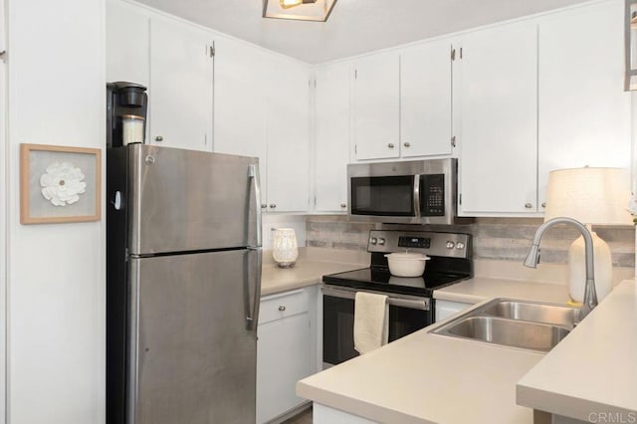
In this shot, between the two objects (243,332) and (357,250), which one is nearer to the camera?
(243,332)

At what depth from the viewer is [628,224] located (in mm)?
2150

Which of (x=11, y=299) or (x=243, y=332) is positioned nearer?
(x=11, y=299)

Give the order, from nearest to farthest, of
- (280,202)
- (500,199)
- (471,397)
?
(471,397)
(500,199)
(280,202)

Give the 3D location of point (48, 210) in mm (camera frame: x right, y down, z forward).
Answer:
(-997, -6, 1763)

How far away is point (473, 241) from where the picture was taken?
10.1 ft

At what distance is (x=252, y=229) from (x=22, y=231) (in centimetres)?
101

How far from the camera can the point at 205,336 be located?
220cm

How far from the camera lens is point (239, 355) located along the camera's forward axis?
2367 millimetres

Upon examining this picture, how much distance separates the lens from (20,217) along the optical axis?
1.69m

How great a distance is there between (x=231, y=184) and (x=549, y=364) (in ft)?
5.71

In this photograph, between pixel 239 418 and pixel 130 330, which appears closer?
pixel 130 330

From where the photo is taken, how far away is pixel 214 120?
9.20ft

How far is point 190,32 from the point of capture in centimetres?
266

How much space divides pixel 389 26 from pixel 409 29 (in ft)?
0.44

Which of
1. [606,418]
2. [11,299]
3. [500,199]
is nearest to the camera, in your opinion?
[606,418]

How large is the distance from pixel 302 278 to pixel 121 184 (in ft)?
4.49

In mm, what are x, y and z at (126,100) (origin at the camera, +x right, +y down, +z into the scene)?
(-852, -498, 2125)

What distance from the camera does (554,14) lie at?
2521 mm

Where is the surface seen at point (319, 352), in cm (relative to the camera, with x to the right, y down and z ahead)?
(1, 91, 309)

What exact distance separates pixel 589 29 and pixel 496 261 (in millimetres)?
1374

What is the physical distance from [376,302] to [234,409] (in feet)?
3.10

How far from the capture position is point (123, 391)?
1979mm
